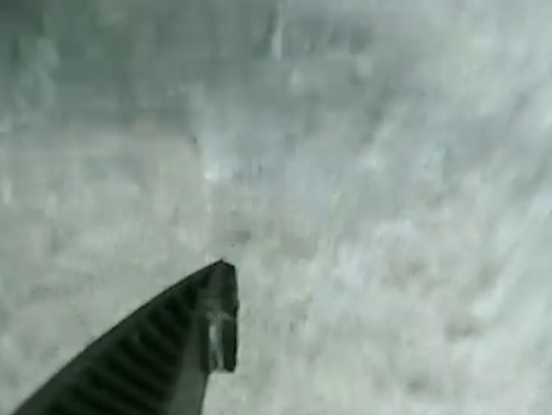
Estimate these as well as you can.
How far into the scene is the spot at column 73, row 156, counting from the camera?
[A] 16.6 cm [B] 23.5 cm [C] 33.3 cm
[A] 16.6 cm
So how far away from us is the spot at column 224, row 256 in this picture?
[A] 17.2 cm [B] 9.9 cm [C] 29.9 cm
[A] 17.2 cm
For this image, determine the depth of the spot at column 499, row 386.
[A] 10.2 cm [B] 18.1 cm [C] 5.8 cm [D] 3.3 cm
[B] 18.1 cm
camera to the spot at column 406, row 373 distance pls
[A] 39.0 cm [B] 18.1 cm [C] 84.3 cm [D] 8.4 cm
[B] 18.1 cm
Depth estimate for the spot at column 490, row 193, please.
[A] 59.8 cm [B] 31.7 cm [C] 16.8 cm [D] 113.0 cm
[C] 16.8 cm
